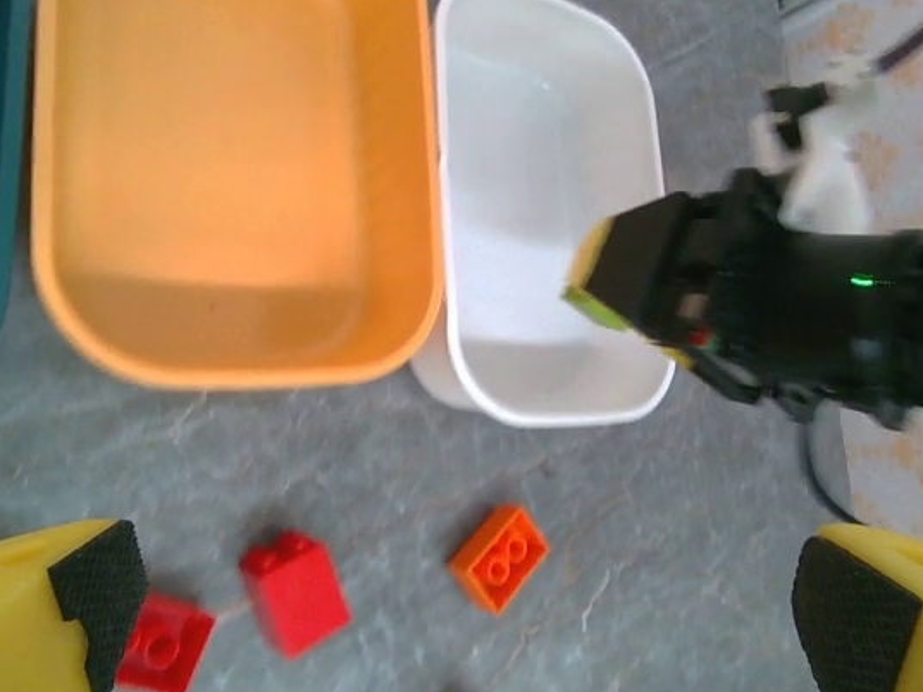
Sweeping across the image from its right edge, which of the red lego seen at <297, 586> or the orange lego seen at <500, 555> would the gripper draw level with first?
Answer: the orange lego
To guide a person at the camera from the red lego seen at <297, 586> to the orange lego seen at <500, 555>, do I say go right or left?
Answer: right
